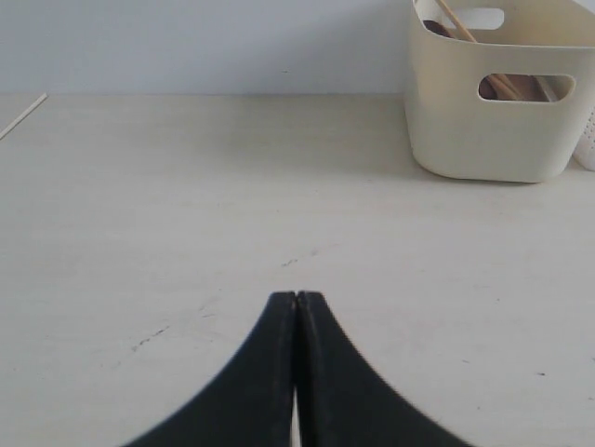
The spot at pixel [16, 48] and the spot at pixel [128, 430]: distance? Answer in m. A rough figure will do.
0.55 m
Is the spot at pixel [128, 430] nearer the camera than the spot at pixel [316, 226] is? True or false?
true
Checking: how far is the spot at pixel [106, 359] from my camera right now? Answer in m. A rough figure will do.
0.31 m
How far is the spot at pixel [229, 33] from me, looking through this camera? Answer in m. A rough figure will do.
0.61 m
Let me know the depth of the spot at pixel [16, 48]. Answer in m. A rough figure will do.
0.62 m
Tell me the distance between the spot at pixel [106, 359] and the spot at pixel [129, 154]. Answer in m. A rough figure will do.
0.29 m
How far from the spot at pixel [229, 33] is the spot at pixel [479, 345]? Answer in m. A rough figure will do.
0.48 m
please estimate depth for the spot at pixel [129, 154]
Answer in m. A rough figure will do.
0.54 m
